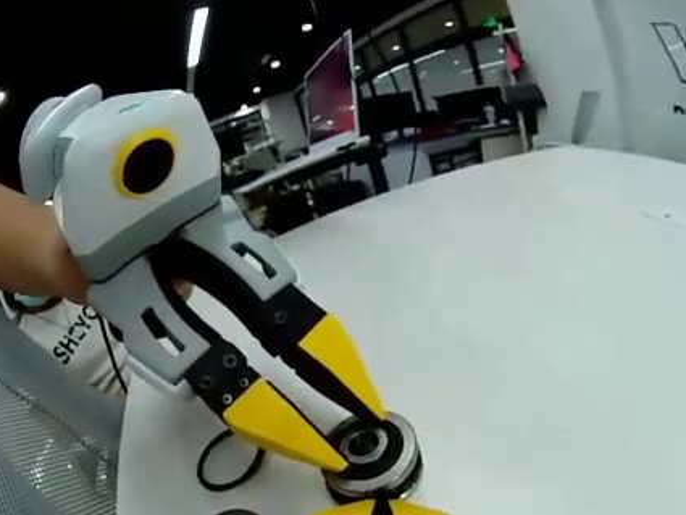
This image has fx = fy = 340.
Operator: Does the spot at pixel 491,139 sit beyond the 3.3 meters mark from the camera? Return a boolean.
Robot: False
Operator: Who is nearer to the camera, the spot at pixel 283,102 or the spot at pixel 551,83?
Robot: The spot at pixel 551,83.
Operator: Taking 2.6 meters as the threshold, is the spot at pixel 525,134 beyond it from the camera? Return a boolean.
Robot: False
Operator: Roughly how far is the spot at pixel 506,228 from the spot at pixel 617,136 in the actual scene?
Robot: 1.79 meters.
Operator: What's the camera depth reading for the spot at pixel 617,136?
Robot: 1.35 meters.
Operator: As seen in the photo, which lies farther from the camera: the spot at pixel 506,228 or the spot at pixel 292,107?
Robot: The spot at pixel 292,107.
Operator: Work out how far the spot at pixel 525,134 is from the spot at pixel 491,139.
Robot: 0.27 meters.
